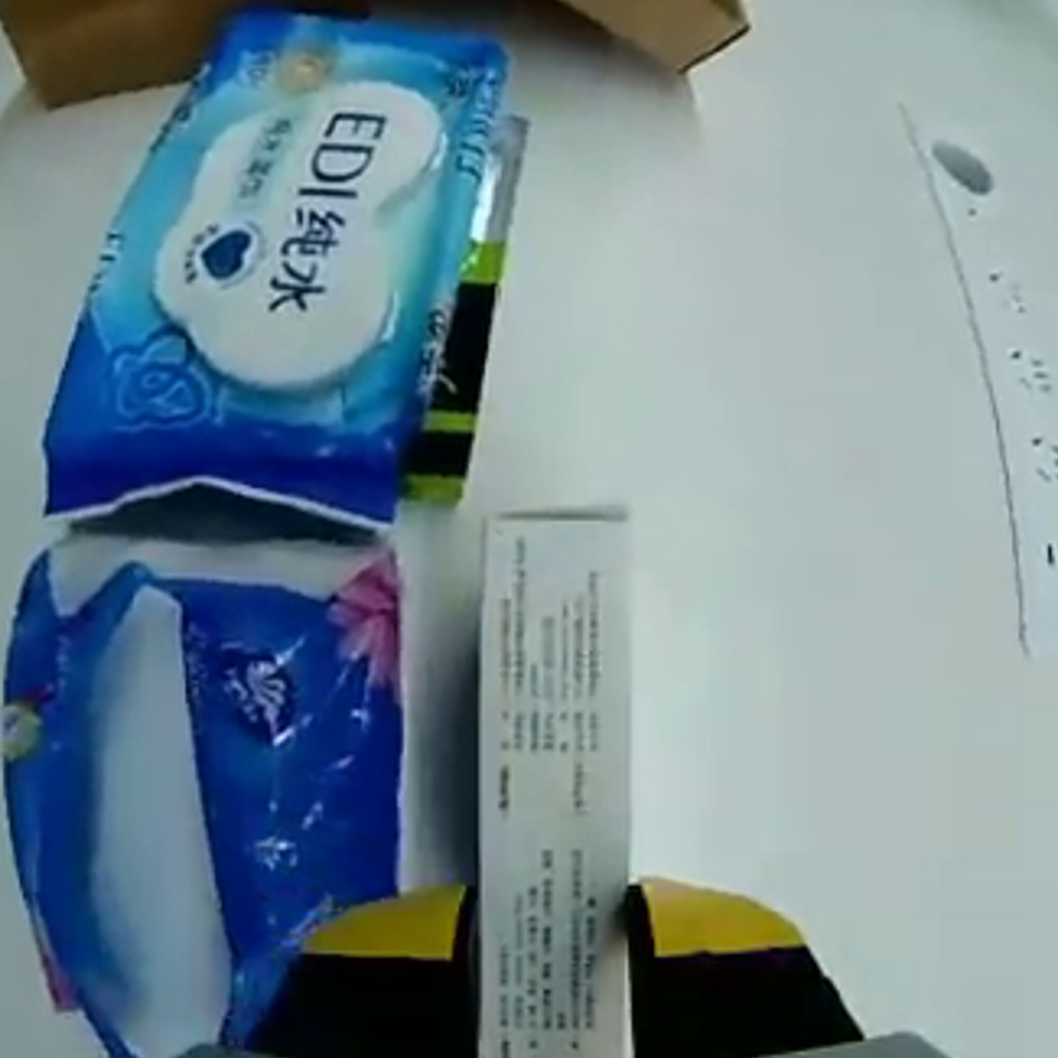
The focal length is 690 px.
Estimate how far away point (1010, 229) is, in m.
0.26
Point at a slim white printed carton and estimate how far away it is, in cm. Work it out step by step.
Location: (558, 747)
Edge pixels: (480, 807), (629, 807)
Size in pixels = 629 - 480 = 149 px
Actual size ≈ 2.8 cm
Depth = focal length · actual size / size in pixels = 690 · 2.8 / 149 = 13.0 cm
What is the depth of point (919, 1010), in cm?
18.2
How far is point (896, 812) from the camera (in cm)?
19.3
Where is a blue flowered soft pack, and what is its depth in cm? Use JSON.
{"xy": [203, 763], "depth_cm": 11.3}
